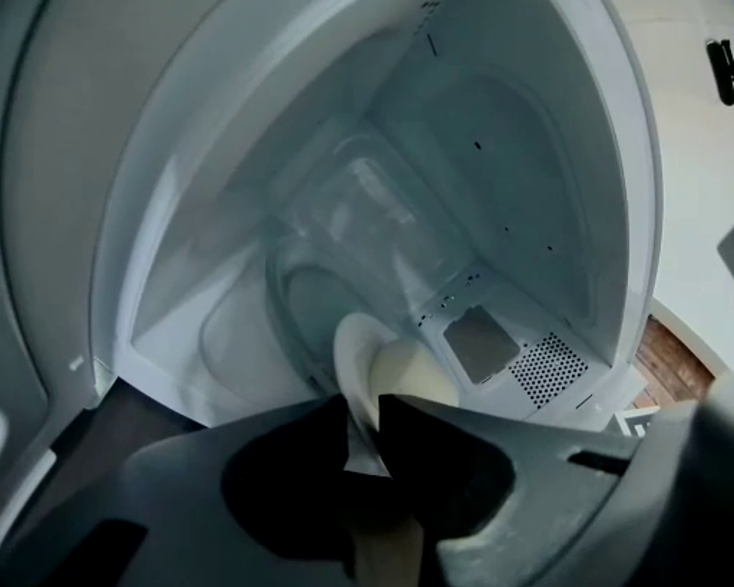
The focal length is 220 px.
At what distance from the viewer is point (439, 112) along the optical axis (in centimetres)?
13.5

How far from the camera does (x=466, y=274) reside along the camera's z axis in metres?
0.343

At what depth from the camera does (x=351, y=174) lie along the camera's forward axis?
0.274 m

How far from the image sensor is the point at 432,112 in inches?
5.47

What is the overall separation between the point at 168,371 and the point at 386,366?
0.113 m

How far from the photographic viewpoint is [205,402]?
0.075 metres

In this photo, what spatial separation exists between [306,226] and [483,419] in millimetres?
292

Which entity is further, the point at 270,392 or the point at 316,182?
the point at 316,182

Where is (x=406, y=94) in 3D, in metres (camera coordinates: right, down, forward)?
(0.032, -0.155, 0.132)

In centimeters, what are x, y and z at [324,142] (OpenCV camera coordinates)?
(-4.6, -16.9, 21.0)

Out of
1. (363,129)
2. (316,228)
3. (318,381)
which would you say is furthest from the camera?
(316,228)

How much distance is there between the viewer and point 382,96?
0.151m

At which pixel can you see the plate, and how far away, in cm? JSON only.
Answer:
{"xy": [354, 355], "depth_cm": 12.0}

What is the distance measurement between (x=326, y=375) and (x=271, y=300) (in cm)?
6.5

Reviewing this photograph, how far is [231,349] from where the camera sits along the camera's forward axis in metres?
0.099

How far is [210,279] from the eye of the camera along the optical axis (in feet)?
0.372

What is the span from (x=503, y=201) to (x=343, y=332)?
19.2 centimetres

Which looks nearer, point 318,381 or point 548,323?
point 318,381
